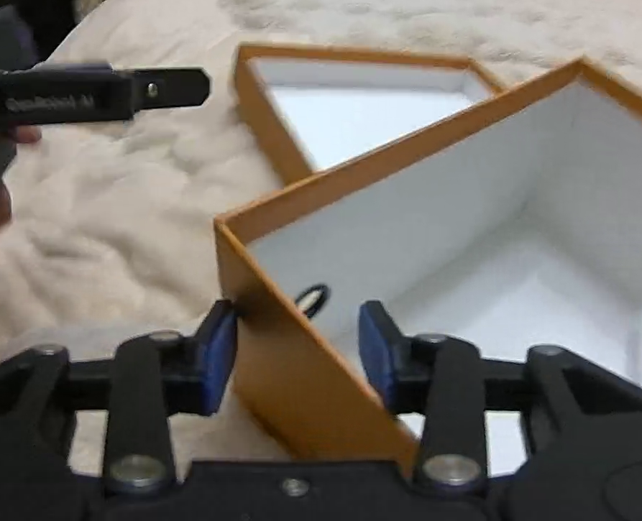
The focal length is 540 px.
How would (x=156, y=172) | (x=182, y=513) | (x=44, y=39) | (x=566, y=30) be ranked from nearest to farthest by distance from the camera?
1. (x=182, y=513)
2. (x=156, y=172)
3. (x=566, y=30)
4. (x=44, y=39)

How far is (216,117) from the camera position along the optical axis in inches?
19.09

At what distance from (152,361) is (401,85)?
55.5 centimetres

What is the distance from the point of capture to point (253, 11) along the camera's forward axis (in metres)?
0.754

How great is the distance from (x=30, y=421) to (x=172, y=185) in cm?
38.4

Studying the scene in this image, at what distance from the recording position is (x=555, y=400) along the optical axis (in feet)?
0.244

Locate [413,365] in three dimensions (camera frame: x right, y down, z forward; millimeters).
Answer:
(18, 20, 98)

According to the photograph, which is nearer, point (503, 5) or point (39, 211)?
point (39, 211)

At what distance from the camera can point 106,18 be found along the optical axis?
2.131 feet

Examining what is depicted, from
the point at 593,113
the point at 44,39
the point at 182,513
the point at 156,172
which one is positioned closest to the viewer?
the point at 182,513

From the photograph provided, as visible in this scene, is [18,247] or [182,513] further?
[18,247]

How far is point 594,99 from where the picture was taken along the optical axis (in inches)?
10.12

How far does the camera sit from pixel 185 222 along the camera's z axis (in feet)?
1.302

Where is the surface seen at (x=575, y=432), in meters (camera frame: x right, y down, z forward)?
(0.035, 0.025, 0.064)

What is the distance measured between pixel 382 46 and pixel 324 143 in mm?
337

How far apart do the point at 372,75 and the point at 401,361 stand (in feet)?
1.683

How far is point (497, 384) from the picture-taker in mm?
90

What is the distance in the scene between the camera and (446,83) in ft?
1.958

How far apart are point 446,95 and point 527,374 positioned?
563 mm

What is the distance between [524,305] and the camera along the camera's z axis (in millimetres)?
265

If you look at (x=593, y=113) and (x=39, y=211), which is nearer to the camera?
(x=593, y=113)

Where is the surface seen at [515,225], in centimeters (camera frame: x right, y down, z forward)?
(12.3, -2.0, 31.7)

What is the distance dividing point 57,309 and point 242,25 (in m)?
0.571
